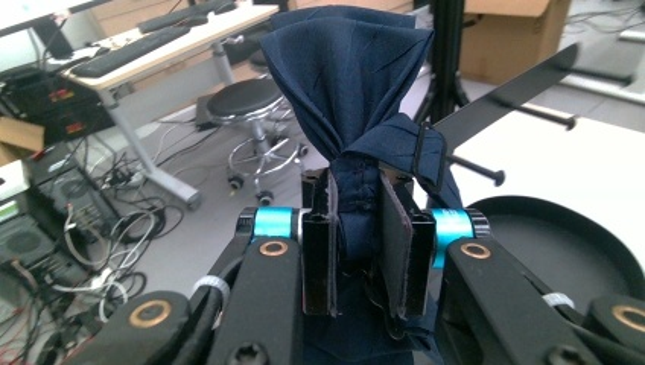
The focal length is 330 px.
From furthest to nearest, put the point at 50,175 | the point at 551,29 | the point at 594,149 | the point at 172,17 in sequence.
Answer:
1. the point at 551,29
2. the point at 172,17
3. the point at 50,175
4. the point at 594,149

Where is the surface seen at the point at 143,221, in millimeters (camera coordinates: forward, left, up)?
(1430, 773, -174)

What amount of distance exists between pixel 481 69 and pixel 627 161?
1.795 m

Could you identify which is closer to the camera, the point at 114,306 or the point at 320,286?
the point at 320,286

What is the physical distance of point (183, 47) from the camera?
44.93 inches

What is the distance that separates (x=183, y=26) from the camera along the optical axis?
4.396 feet

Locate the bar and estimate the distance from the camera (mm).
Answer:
(510, 92), 202 mm

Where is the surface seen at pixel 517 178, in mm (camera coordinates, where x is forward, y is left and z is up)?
(403, -242, 3)

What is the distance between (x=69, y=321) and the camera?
1.100m

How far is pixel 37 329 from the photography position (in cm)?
110.4

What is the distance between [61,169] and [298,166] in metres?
0.938

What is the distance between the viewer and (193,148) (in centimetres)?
189.3

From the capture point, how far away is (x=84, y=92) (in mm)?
2097

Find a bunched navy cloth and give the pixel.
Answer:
(350, 75)

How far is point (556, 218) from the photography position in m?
0.326

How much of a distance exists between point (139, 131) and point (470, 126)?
2.401 m

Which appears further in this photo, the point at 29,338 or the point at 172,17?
the point at 172,17

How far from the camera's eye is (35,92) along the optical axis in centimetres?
195.3

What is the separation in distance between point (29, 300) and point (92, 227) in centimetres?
30.8
